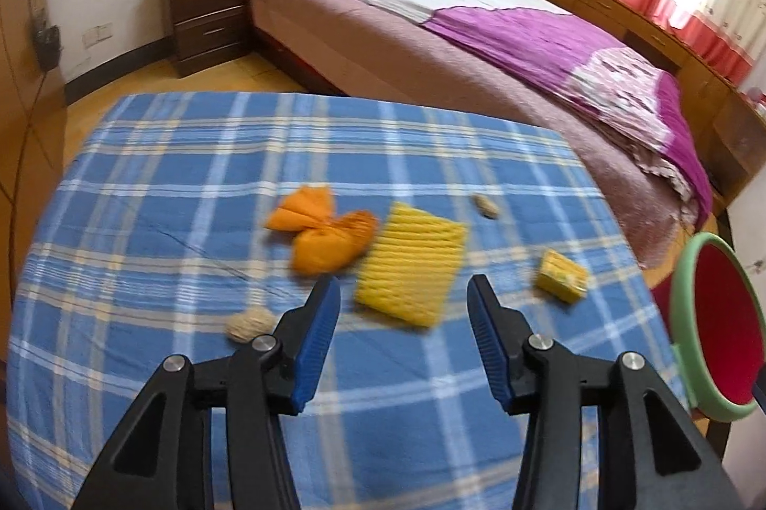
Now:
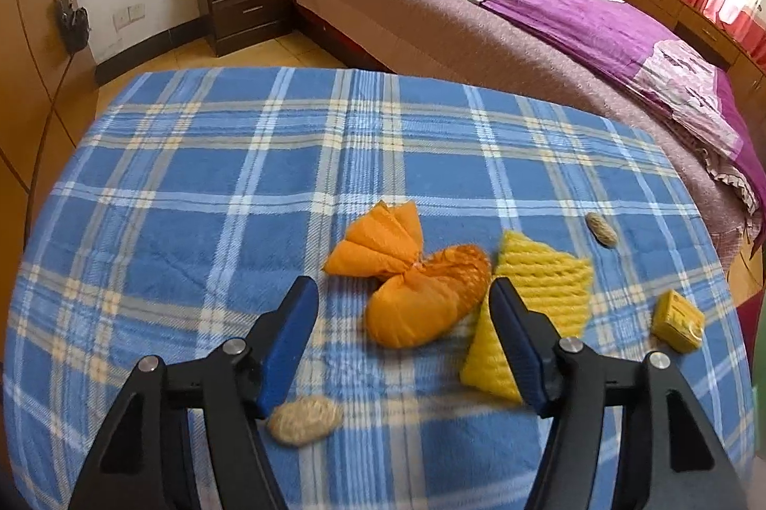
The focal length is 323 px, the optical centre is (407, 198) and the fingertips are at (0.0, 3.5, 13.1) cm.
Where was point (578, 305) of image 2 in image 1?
[451, 254]
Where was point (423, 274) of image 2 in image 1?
[330, 227]
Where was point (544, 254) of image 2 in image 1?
[424, 217]
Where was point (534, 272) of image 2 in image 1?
[414, 229]
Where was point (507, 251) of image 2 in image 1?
[392, 214]
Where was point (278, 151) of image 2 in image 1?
[237, 155]
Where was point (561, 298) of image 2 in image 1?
[436, 249]
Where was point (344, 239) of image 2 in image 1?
[279, 207]
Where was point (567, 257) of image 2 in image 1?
[445, 220]
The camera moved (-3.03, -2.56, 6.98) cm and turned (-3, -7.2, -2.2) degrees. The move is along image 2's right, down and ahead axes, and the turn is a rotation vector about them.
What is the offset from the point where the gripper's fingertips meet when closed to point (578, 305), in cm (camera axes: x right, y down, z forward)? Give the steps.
Same point in image 1: (451, 254)
Lens distortion: too large to triangulate
Depth by eye ≈ 13.9 cm
Right of the camera ≈ 8.6 cm
Down from the camera ≈ 5.4 cm
Offset = (right, down, depth) − fingertips = (8.6, 5.4, 13.9) − (0.0, 3.5, 13.1) = (8.6, 1.9, 0.8) cm
Between the fingers? no
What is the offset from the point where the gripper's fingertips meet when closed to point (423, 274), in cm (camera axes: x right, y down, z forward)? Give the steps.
Same point in image 1: (330, 227)
Lens distortion: small
With the camera's turn undone = (330, 227) rotated by (3, 7.2, 2.2) degrees = (371, 207)
Disparity in y = 207 − 274 = -67 px
Pixels from centre = 207 − 198 = 9 px
Depth = (focal length × move down − pixels from centre × move ahead) ÷ disparity = (323 × (-2.56) − 9 × 6.98) ÷ (-67) = (-826.88 − 62.82) ÷ (-67) = -889.7 ÷ (-67) = 13.3 cm
Right of the camera = (x − centre x) × depth ÷ focal length = (423 − 407) × 13.3 ÷ 323 = 0.7 cm
Down from the camera = (y − centre y) × depth ÷ focal length = (274 − 198) × 13.3 ÷ 323 = 3.1 cm
Offset = (right, down, depth) − fingertips = (0.7, 3.1, 13.3) − (0.0, 3.5, 13.1) = (0.7, -0.4, 0.2) cm
Between the fingers? yes
